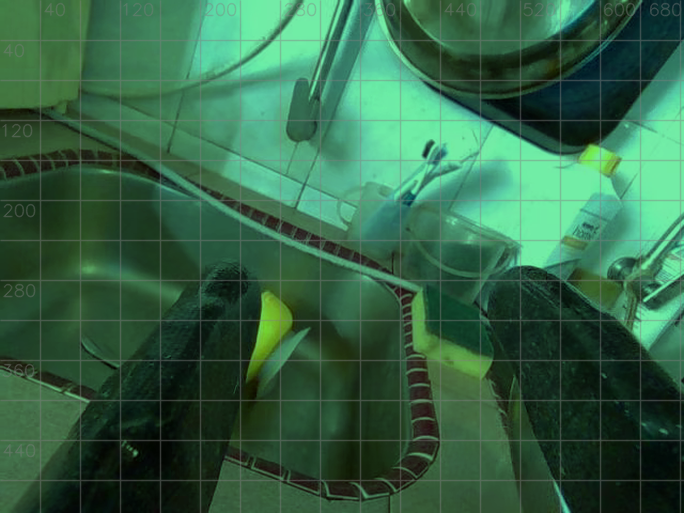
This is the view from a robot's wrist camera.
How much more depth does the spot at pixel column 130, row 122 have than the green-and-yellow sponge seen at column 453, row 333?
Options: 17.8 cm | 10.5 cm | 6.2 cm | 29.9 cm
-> 17.8 cm
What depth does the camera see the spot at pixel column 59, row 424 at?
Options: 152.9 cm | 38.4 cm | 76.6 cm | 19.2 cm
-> 19.2 cm
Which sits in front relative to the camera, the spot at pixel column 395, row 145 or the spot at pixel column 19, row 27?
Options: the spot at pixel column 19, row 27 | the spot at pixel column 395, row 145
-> the spot at pixel column 19, row 27
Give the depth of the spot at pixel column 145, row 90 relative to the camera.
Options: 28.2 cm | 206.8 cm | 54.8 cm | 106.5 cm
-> 54.8 cm
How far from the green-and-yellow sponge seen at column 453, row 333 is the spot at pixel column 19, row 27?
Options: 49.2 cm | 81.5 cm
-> 49.2 cm
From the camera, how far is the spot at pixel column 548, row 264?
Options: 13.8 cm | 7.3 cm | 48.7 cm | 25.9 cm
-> 48.7 cm
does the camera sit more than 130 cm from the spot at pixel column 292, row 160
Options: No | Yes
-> No
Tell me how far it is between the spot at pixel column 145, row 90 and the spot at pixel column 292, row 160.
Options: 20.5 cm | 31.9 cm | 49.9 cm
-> 20.5 cm
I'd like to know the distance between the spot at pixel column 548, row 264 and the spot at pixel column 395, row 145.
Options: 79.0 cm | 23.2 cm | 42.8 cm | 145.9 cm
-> 23.2 cm
